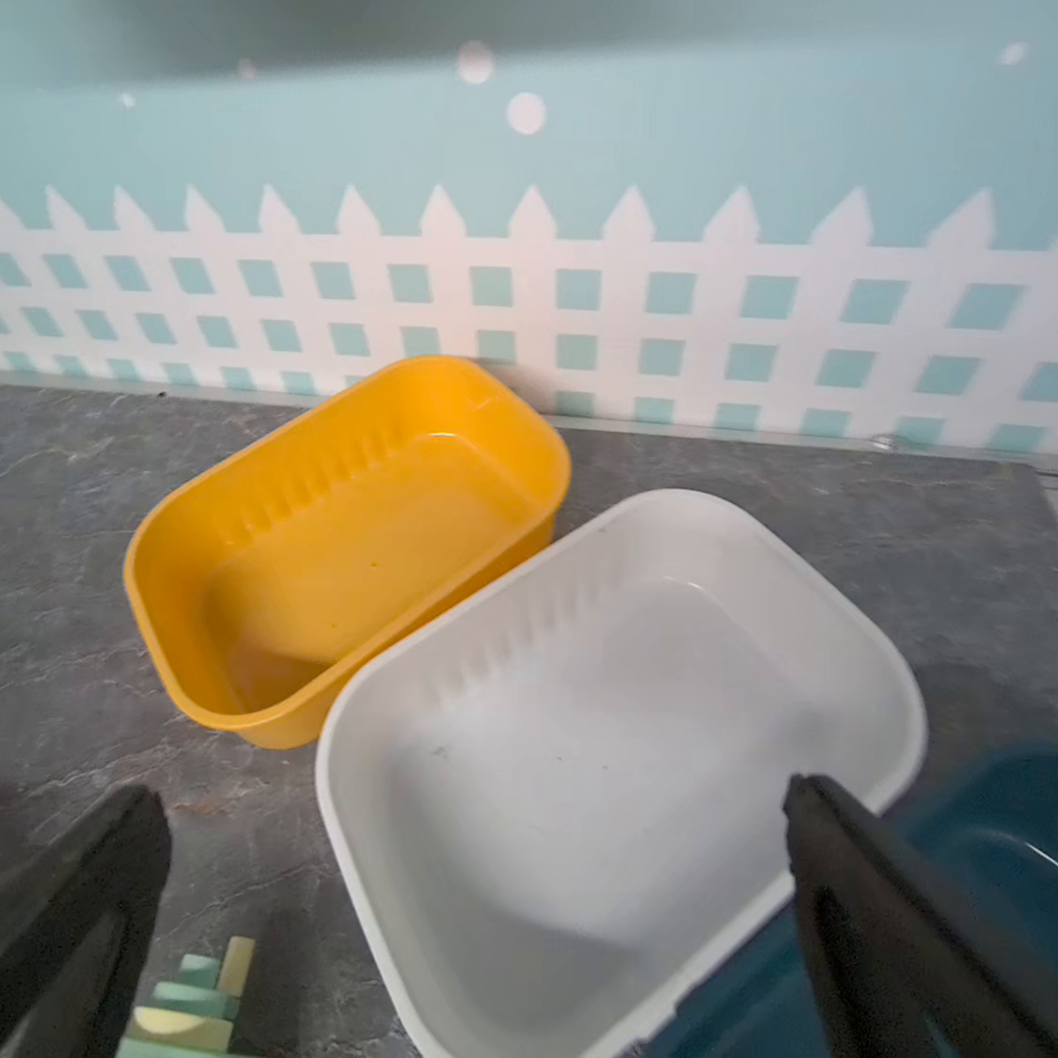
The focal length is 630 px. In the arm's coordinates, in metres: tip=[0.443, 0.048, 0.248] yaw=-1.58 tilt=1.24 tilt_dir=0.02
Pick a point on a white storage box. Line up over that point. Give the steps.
White storage box: at (560, 758)
Where the gripper would land: (526, 1030)
Error right in the picture ≈ 0.023 m
Error up in the picture ≈ 0.102 m
Picture right, in the arm's axes = (cos(yaw), sin(yaw)) = (cos(-1.58), sin(-1.58)) = (-0.009, -1.000)
Picture up, in the arm's axes = (-sin(yaw), cos(yaw)) = (1.000, -0.009)
Move = error right · picture right + error up · picture up = 0.023 · (-0.009, -1.000) + 0.102 · (1.000, -0.009) = (0.102, -0.024) m
Goal = tip + move = (0.443, 0.048) + (0.102, -0.024) = (0.545, 0.024) m
Distance to move = √(0.102² + (-0.024)²) = 0.105 m
Lined up before moving (within 0.02 m)? 0.105 ≥ 0.02, so no
